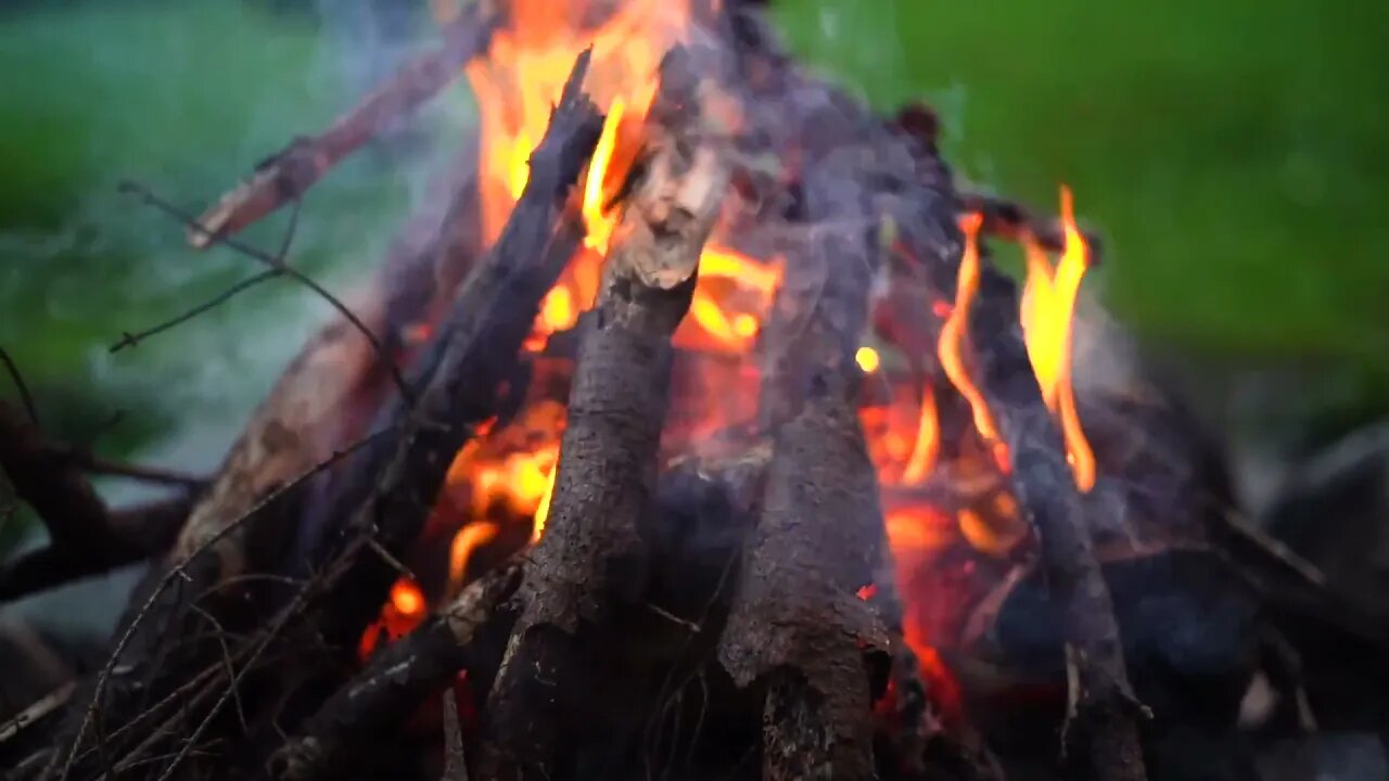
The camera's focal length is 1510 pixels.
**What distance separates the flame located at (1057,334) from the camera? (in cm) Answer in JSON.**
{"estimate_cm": 100}

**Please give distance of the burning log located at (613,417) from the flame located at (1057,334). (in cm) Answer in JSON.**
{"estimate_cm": 37}

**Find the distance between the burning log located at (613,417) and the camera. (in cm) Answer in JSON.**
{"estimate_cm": 77}

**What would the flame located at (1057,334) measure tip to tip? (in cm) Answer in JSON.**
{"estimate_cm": 20}

